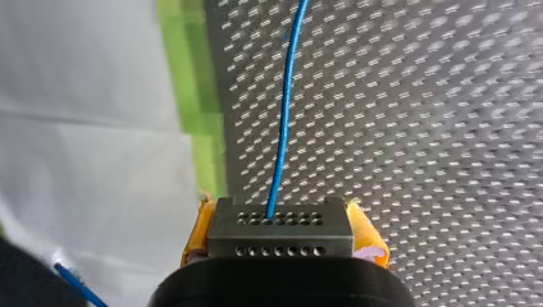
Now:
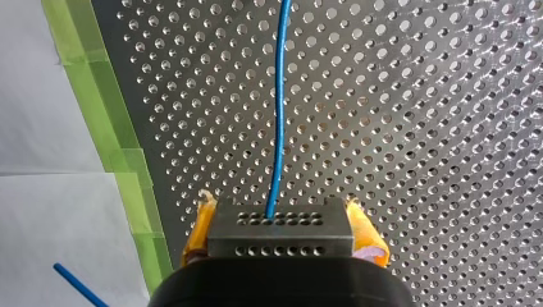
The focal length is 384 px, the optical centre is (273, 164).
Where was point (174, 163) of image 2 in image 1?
[246, 133]
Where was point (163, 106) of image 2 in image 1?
[244, 77]
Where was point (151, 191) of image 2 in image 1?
[223, 156]
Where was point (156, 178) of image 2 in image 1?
[229, 145]
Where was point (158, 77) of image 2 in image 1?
[245, 46]
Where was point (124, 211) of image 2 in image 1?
[194, 172]
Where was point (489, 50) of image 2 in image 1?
out of view
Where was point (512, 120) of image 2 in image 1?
out of view
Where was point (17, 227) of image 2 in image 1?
[93, 173]
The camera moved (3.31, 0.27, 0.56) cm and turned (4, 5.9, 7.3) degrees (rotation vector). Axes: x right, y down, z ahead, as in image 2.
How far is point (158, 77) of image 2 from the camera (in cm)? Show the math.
In image 1: (245, 46)
Lens distortion: small
Without the rotation = (245, 46) rotated by (-4, -5.9, -7.3) degrees = (193, 80)
Shift in x = 193 − 158 = 35 px
Pixels from centre = 193 − 273 = -80 px
Depth = (focal length × move right − pixels from centre × move ahead) ÷ shift = (384 × 3.31 − (-80) × 0.56) ÷ 35 = (1271.04 − (-44.8)) ÷ 35 = 1315.84 ÷ 35 = 37.6 cm
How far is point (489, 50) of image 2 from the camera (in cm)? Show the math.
In image 1: out of view, so can't triangulate
Estimated depth ≈ 32.7 cm
